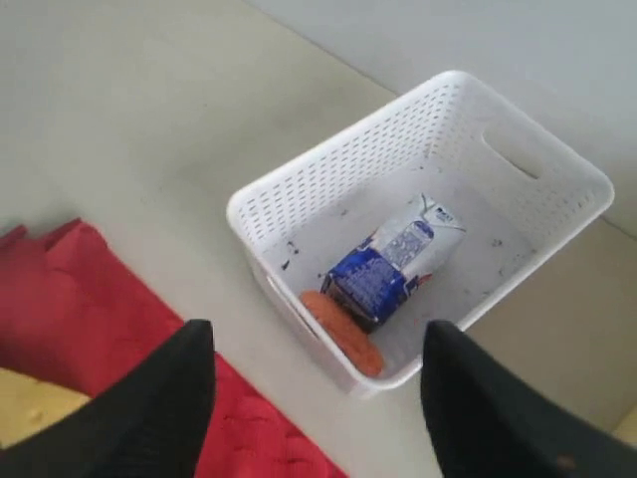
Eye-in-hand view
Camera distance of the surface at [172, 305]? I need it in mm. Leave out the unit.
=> 354
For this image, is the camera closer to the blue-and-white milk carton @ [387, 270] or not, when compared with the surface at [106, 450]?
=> no
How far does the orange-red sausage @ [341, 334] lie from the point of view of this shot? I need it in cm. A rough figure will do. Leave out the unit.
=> 32
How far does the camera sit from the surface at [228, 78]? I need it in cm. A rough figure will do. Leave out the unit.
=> 48
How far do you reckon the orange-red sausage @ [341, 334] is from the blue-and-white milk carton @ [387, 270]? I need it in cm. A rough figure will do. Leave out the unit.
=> 5
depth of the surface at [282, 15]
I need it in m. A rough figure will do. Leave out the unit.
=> 0.50
